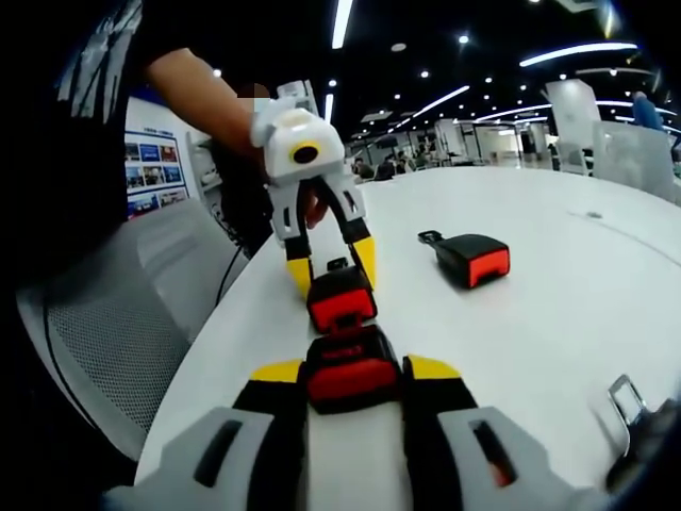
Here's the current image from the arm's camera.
Need depth of the spot at pixel (459, 99) from the camera. (Unit: metres) Leave out the unit. 4.15
So how far is the spot at pixel (338, 294) from the spot at pixel (459, 99)? (Unit: metres) Leave out the unit. 6.43
Of the spot at pixel (336, 242) and the spot at pixel (338, 294), which sits deeper in the scene? spot at pixel (336, 242)
Depth-wise, the spot at pixel (445, 360) or the spot at pixel (496, 211): which comes first? spot at pixel (445, 360)
Camera-to-spot at pixel (529, 332) range? (Unit: metres) Leave out the unit. 0.11
In three-dimensional space, how far apart are the spot at pixel (181, 143) and the spot at pixel (445, 360)? (Unit: metres) Leave out the unit. 2.75
In this picture, how far from the camera is the spot at pixel (181, 143)? (Unit: metres) Leave out the unit. 1.66
Roughly how far is the spot at pixel (529, 332) from the spot at pixel (496, 211) in the actual scene? (Unit: metres) Leave out the unit. 0.30
